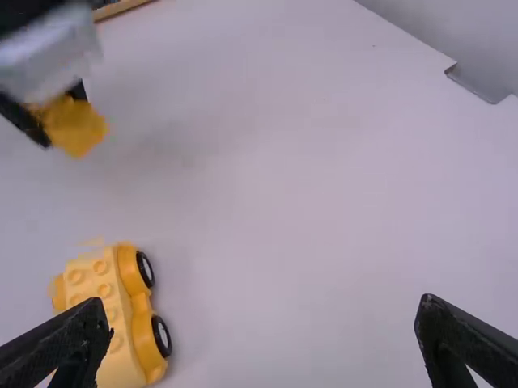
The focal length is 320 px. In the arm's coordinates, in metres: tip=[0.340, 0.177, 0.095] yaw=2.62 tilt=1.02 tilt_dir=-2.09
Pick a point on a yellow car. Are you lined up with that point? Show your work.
Yellow car: at (116, 274)
Spot straight below the gripper: (264, 360)
Offset right in the picture ≈ -0.093 m
Offset up in the picture ≈ 0.046 m
Picture right, in the arm's axes = (cos(yaw), sin(yaw)) = (cos(2.62), sin(2.62)) = (-0.867, 0.498)
Picture up, in the arm's axes = (-sin(yaw), cos(yaw)) = (-0.498, -0.867)
Move = offset right × picture right + offset up × picture up = -0.093 × (-0.867, 0.498) + 0.046 × (-0.498, -0.867) = (0.058, -0.086) m
Target = tip + move = (0.340, 0.177) + (0.058, -0.086) = (0.398, 0.091) m
Length of the move = √(0.058² + (-0.086)²) = 0.104 m
Lined up (within 0.02 m)? 0.104 ≥ 0.02, so no
